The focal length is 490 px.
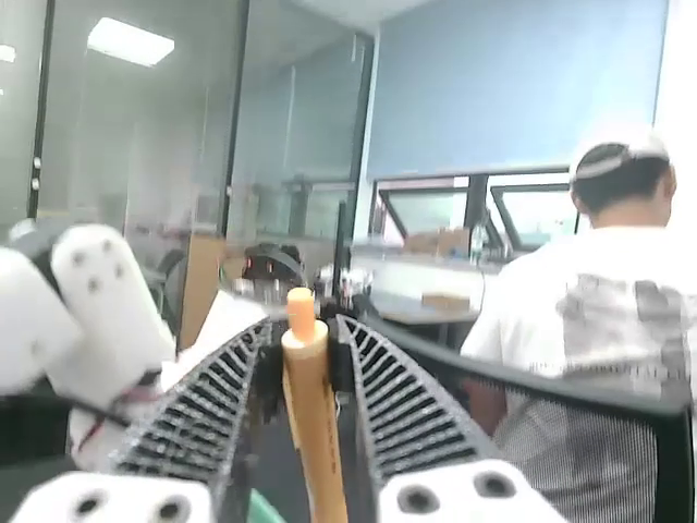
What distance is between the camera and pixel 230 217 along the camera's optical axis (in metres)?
2.892

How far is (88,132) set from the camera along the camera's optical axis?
96.61 inches

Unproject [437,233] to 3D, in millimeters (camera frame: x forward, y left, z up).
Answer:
(2774, -535, 118)

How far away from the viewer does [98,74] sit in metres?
2.477

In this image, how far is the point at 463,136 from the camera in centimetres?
267.4

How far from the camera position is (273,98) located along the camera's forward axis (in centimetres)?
303.0

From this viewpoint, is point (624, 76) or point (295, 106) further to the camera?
point (295, 106)

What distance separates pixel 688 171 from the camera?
1.791 metres

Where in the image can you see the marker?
[309,402]

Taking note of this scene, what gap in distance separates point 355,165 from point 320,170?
0.278 meters

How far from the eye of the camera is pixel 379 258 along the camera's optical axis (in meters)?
3.071

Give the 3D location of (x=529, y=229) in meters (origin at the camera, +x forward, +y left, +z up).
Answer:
(2.388, -0.905, 0.122)

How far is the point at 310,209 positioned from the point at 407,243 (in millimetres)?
678

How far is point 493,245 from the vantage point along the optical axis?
2.504 meters

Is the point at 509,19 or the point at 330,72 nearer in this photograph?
the point at 509,19

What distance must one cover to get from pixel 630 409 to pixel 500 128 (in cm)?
220.3

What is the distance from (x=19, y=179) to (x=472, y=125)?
88.23 inches
